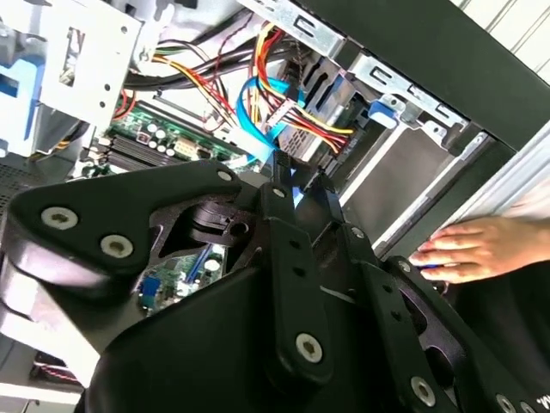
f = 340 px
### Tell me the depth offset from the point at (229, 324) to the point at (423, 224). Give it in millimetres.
164mm

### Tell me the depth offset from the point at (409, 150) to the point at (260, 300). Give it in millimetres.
-206mm

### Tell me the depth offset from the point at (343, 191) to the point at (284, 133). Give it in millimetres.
44mm

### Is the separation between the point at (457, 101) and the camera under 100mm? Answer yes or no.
no

